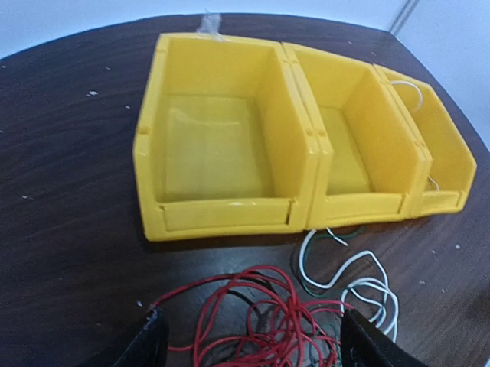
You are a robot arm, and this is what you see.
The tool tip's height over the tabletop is 103 millimeters.
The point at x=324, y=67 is 64 millimeters above the tabletop.
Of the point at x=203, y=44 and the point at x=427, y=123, the point at x=427, y=123 is lower.
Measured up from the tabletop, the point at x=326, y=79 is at 48 millimeters.
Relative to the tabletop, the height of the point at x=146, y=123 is 79 millimeters.
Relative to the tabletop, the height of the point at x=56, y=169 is 0 millimeters.
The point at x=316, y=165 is 72 millimeters above the tabletop.
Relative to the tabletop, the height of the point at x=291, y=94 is 79 millimeters.
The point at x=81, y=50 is 0 millimeters above the tabletop.
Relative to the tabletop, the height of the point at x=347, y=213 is 38 millimeters.
